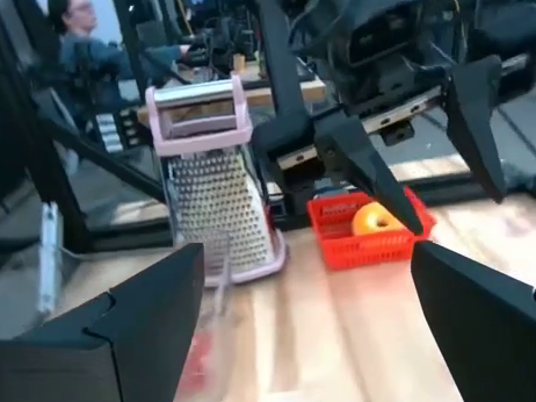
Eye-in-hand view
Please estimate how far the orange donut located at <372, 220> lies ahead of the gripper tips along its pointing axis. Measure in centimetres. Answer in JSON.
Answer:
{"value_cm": 39.4}
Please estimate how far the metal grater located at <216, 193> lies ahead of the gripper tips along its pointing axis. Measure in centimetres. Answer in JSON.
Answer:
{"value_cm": 34.4}
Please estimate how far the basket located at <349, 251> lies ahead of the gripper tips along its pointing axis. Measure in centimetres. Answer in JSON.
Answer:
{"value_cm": 34.8}
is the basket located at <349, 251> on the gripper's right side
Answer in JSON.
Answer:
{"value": true}
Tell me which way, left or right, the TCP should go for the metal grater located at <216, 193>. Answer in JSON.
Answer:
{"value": "left"}
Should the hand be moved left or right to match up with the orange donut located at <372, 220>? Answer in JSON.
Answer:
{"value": "right"}
